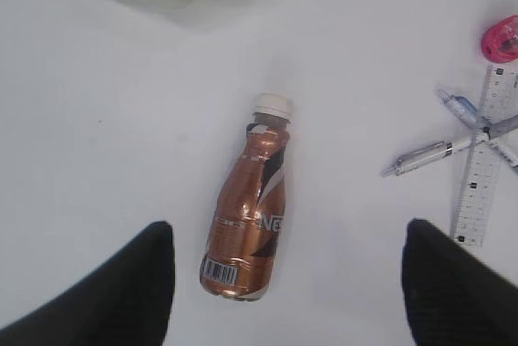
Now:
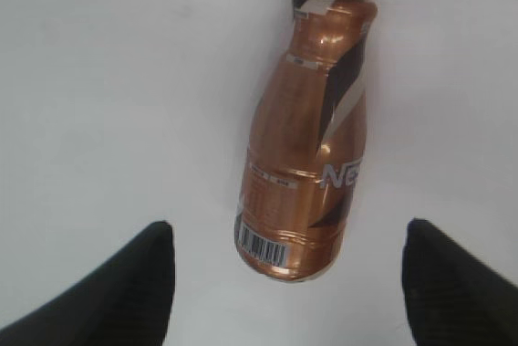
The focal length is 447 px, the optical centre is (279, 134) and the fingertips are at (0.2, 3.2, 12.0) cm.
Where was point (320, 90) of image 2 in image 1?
[260, 171]
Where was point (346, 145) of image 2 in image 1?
[273, 206]
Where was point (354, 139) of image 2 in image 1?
[278, 203]
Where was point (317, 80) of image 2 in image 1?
[259, 166]
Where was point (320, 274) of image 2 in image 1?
[256, 298]
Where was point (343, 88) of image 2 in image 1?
[272, 171]
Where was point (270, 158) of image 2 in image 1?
[229, 210]
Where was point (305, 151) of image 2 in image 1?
[250, 204]
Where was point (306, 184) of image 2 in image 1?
[250, 225]
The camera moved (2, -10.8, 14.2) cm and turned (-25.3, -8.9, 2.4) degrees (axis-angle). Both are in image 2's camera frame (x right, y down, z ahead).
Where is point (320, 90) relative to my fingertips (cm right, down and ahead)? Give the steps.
Match in image 1: (260, 171)
Lens distortion: small
Without the rotation = (260, 171) rotated by (25.3, 8.9, -2.4) degrees = (329, -35)
Disparity in y = -35 - 90 = -125 px
Pixels from centre = -35 - 134 = -169 px
Depth = (focal length * move down - pixels from centre * move ahead) / disparity = (447 * (-10.8) - (-169) * 14.2) / (-125) = (-4827.6 - (-2399.8)) / (-125) = -2427.8 / (-125) = 19.4 cm
Right of the camera = (x - centre x) * depth / focal length = (320 - 279) * 19.4 / 447 = 1.8 cm
Down from the camera = (y - centre y) * depth / focal length = (90 - 134) * 19.4 / 447 = -1.9 cm
Offset = (right, down, depth) - fingertips = (1.8, -1.9, 19.4) - (0.2, 3.2, 12.0) = (1.6, -5.1, 7.4) cm
Would the fingertips close on that exact spot? no
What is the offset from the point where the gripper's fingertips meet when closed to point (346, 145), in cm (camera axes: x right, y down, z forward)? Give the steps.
Match in image 1: (273, 206)
Lens distortion: small
Without the rotation = (273, 206) rotated by (25.3, 8.9, -2.4) degrees = (344, 3)
Disparity in y = 3 - 145 = -142 px
Pixels from centre = 3 - 134 = -131 px
Depth = (focal length * move down - pixels from centre * move ahead) / disparity = (447 * (-10.8) - (-131) * 14.2) / (-142) = (-4827.6 - (-1860.2)) / (-142) = -2967.4 / (-142) = 20.9 cm
Right of the camera = (x - centre x) * depth / focal length = (346 - 279) * 20.9 / 447 = 3.1 cm
Down from the camera = (y - centre y) * depth / focal length = (145 - 134) * 20.9 / 447 = 0.5 cm
Offset = (right, down, depth) - fingertips = (3.1, 0.5, 20.9) - (0.2, 3.2, 12.0) = (2.9, -2.7, 8.9) cm
Would the fingertips close on that exact spot? no
